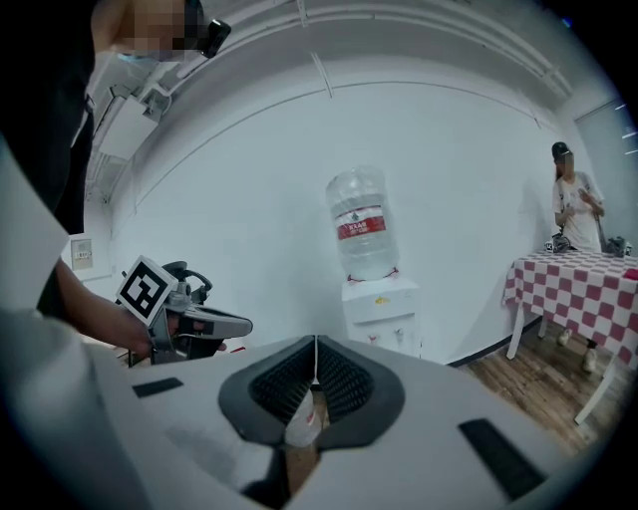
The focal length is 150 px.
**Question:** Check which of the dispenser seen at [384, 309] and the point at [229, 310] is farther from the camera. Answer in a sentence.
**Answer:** In terms of distance to the camera, between the dispenser seen at [384, 309] and the point at [229, 310] the larger belongs to the point at [229, 310].

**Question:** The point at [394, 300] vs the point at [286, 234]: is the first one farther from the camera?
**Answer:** no

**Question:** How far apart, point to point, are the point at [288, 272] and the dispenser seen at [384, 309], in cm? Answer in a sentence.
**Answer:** A straight line from the point at [288, 272] to the dispenser seen at [384, 309] would be 54.6 cm long.

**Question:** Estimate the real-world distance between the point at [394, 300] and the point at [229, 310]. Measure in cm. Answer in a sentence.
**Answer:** From the point at [394, 300] to the point at [229, 310] it is 104.4 cm.

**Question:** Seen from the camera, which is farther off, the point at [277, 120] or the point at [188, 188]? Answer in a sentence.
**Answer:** Comparing how far the point at [277, 120] and the point at [188, 188] are from the camera, the farther is the point at [188, 188].

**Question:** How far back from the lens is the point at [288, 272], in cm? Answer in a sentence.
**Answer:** The camera sees the point at [288, 272] at a depth of 84.7 cm.

